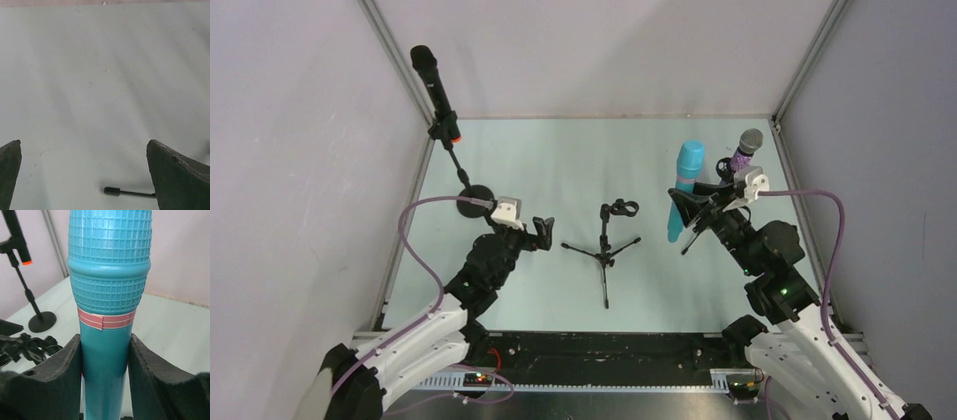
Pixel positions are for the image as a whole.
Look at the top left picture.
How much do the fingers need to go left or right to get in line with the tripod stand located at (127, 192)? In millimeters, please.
Relative to the jaws, the side-to-side position of the tripod stand located at (127, 192) is 58 millimeters to the right.
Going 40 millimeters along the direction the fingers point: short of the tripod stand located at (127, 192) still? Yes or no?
no
